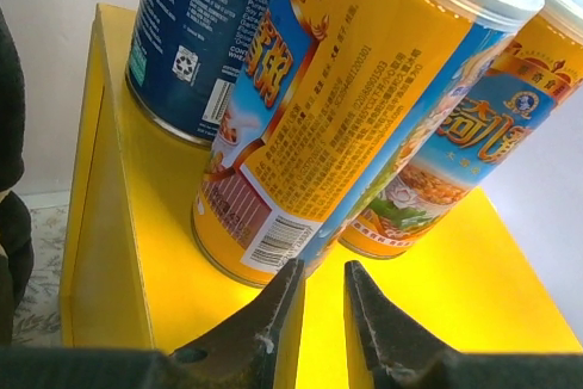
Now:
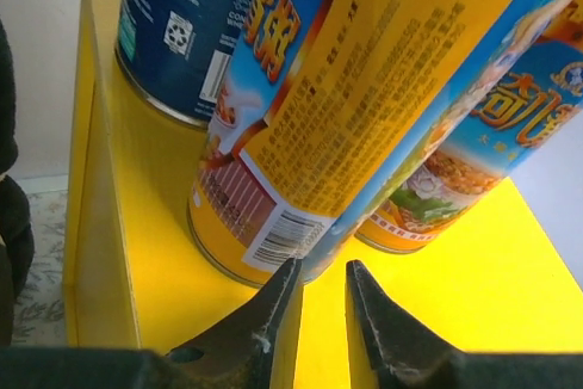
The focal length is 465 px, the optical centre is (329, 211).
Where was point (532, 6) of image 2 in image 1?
[474, 51]
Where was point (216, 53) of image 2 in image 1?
[218, 80]
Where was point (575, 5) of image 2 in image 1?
[518, 45]
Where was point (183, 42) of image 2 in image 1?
[189, 71]
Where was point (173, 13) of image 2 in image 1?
[181, 47]
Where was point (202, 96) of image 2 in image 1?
[204, 117]
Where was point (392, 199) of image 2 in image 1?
[373, 209]
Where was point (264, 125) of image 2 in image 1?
[261, 143]
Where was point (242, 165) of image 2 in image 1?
[242, 177]
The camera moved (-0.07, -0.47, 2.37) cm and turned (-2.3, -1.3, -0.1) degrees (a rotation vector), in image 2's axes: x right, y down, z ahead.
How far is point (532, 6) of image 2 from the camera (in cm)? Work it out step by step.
Same point in image 1: (474, 51)
Lens distortion: small
With the camera's turn undone = (474, 51) rotated by (2.3, 1.3, 0.1) degrees = (488, 29)
Disparity in x = 488 - 532 = -44 px
Pixels from centre = 488 - 329 = 159 px
Depth = (focal length * move right - pixels from centre * move ahead) / disparity = (465 * (-0.07) - 159 * 2.37) / (-44) = (-32.55 - 376.83) / (-44) = -409.38 / (-44) = 9.3 cm
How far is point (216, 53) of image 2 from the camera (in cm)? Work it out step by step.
Same point in image 1: (218, 80)
Lens distortion: small
With the camera's turn undone = (218, 80) rotated by (2.3, 1.3, 0.1) degrees = (228, 60)
Disparity in x = 228 - 216 = 12 px
Pixels from centre = 228 - 329 = -101 px
Depth = (focal length * move right - pixels from centre * move ahead) / disparity = (465 * (-0.07) - (-101) * 2.37) / 12 = (-32.55 - (-239.37)) / 12 = 206.82 / 12 = 17.2 cm
